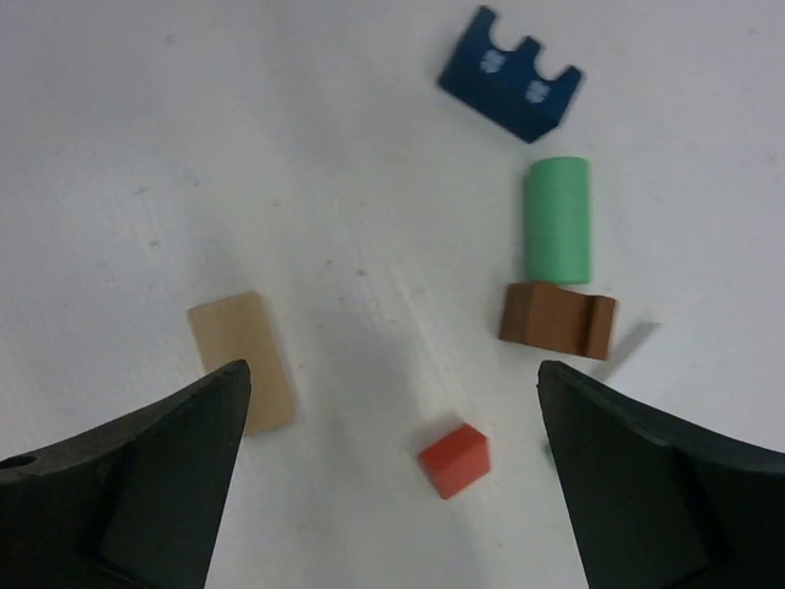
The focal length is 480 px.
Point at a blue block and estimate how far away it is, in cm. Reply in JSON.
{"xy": [499, 82], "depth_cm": 22.0}
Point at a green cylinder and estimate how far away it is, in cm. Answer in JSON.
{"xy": [557, 184], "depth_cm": 22.8}
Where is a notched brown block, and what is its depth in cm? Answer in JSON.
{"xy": [546, 315], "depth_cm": 22.2}
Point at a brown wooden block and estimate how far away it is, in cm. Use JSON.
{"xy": [229, 328], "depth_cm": 20.0}
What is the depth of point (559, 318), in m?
0.226
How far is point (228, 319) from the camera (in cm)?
20.0
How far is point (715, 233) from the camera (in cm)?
27.5
